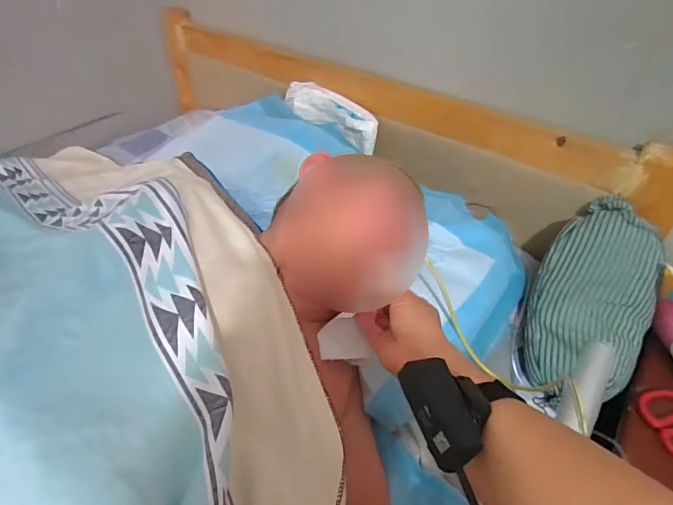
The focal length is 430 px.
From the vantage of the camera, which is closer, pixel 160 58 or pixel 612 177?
pixel 612 177

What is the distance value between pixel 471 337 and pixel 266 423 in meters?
0.297

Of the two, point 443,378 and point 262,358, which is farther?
point 262,358

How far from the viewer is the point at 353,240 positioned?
49.8 centimetres

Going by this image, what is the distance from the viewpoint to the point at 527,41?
0.701 metres

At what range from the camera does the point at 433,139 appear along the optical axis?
2.543 feet

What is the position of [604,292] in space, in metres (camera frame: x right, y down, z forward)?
(0.365, 0.054, 0.587)

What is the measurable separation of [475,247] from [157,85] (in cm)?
101.0

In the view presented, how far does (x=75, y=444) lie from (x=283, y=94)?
773 mm

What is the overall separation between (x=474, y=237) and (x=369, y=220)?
8.73 inches

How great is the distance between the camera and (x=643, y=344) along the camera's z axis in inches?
22.94

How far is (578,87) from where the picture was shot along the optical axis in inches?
26.73

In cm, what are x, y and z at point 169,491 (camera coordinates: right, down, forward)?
(-10.9, 15.6, 28.1)

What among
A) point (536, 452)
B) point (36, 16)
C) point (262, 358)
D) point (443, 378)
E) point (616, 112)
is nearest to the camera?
point (536, 452)

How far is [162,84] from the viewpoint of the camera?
1211 mm

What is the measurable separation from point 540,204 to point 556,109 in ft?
0.528

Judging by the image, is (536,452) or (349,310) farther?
(349,310)

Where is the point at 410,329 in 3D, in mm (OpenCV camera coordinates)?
(70, 73, 405)

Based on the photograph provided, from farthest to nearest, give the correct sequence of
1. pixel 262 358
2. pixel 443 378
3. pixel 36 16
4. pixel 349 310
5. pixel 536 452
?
1. pixel 36 16
2. pixel 349 310
3. pixel 262 358
4. pixel 443 378
5. pixel 536 452

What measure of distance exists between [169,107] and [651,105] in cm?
115.6

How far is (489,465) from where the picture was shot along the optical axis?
10.95 inches

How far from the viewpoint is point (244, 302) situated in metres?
0.424

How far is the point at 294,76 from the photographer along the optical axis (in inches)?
35.31
